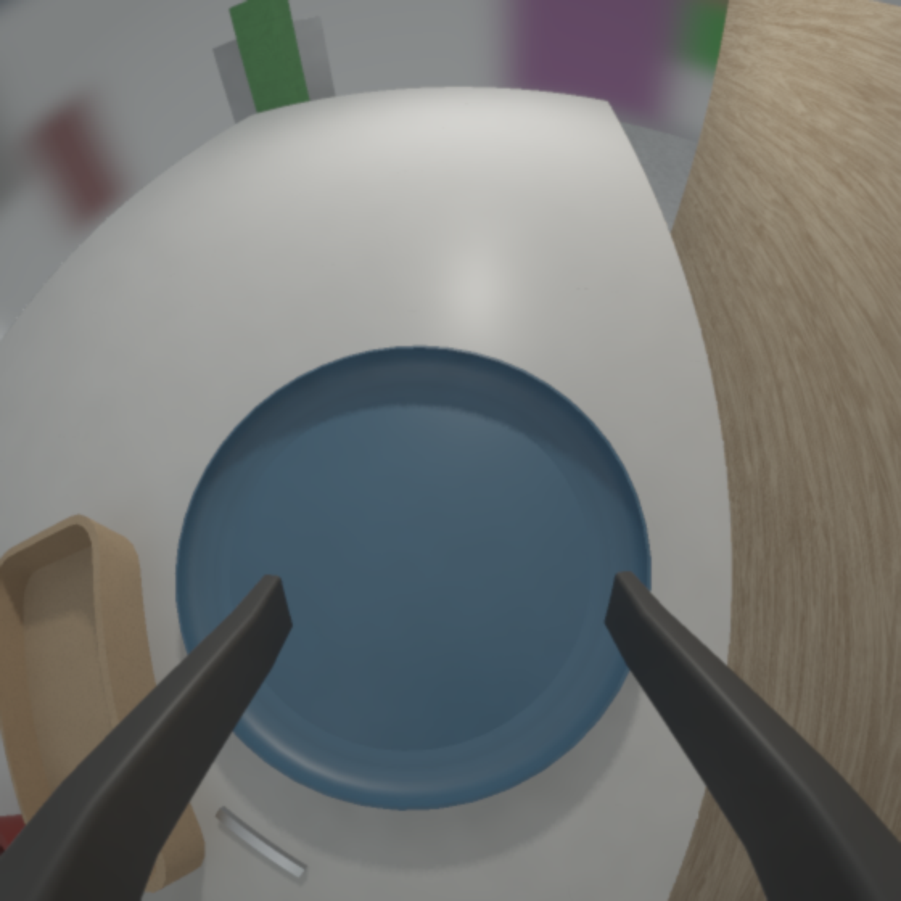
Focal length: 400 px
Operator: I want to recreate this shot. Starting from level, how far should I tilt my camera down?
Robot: 61°
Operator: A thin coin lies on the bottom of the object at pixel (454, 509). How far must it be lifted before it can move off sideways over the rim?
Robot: 0.022 m
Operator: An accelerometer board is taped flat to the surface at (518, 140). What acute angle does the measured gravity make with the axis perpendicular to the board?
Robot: 0°
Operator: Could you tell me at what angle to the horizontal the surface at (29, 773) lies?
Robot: 90°
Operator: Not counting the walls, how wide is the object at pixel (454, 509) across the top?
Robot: 0.267 m
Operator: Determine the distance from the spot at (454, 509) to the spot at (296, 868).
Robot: 0.244 m
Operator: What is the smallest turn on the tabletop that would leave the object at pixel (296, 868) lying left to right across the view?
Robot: 27°
